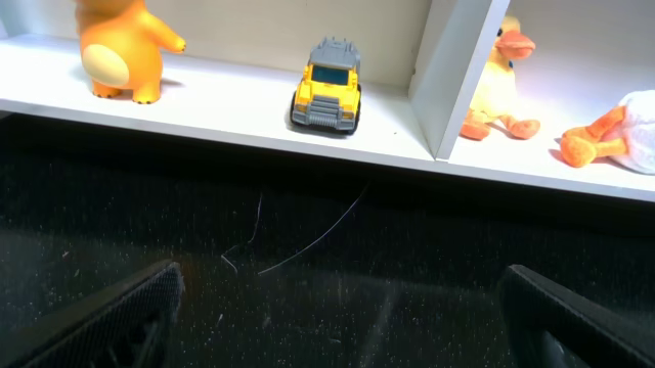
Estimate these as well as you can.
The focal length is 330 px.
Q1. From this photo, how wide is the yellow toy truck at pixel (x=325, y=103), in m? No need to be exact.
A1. 0.06 metres

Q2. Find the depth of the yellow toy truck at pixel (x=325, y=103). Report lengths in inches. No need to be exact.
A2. 12 inches

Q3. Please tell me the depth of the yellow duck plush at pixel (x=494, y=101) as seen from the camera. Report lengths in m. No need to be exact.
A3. 0.35 metres

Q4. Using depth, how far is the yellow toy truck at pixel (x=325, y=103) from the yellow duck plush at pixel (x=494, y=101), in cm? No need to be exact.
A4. 19 centimetres

